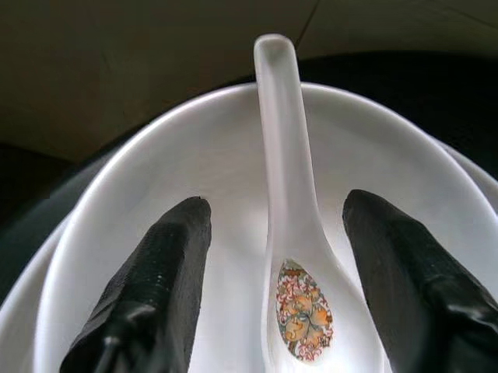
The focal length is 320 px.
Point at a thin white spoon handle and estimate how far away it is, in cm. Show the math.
Position in the image: (289, 170)
Endpoints: (268, 35), (296, 234)
Apparent span = sqrt((296 - 268)^2 + (234 - 35)^2) = 201 px
Physical span ≈ 7.8 cm
Distance = focal length * physical span / apparent span = 320 * 7.8 / 201 = 12.4 cm
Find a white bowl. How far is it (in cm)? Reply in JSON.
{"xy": [201, 149], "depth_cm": 12.9}
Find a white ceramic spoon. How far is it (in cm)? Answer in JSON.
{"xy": [294, 334], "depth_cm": 13.2}
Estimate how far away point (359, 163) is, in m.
0.141
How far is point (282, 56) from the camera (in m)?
0.114
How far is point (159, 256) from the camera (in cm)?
6.7
